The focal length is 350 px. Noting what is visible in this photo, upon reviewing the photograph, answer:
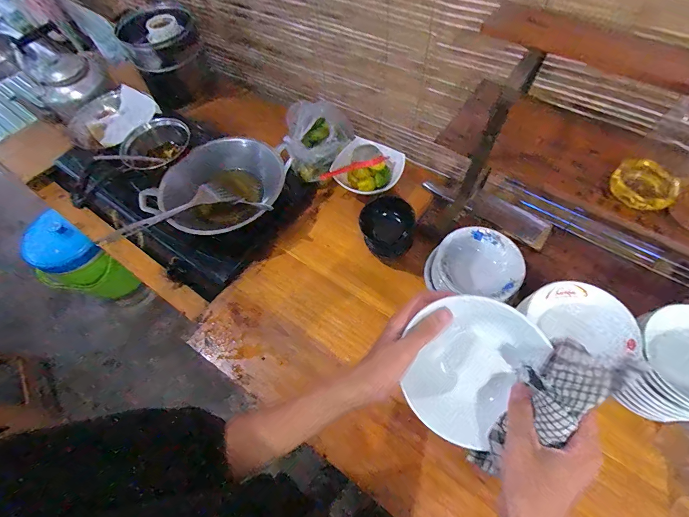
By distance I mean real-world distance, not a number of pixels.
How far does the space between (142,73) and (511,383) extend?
3.545 feet

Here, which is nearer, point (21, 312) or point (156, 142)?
point (156, 142)

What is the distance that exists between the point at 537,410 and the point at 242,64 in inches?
45.34

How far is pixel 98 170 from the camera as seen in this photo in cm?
81.0

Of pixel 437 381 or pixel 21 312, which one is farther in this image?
pixel 21 312

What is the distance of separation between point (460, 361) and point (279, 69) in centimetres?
108.4

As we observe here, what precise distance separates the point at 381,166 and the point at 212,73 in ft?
1.96

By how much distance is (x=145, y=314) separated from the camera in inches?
60.75

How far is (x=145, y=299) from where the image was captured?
5.076 ft

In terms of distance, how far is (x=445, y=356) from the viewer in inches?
15.64

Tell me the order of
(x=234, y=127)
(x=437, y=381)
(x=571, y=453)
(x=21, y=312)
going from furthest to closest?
1. (x=21, y=312)
2. (x=234, y=127)
3. (x=437, y=381)
4. (x=571, y=453)

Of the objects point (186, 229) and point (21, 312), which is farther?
point (21, 312)

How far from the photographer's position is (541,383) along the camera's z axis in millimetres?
322

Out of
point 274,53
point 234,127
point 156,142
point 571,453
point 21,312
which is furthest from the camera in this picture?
point 21,312

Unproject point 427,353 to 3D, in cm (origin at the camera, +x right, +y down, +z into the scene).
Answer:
(9.5, 10.9, 39.9)

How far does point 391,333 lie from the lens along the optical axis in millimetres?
376

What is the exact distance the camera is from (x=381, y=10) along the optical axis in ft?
3.06

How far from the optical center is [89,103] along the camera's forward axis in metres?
0.93

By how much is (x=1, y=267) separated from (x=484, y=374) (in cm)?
169.4

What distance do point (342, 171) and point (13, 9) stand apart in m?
1.27

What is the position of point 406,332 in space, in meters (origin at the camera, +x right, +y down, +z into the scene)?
(0.066, 0.078, 0.371)

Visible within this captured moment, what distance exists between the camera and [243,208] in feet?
2.67

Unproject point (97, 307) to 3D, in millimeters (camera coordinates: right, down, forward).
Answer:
(-1031, 206, 1450)
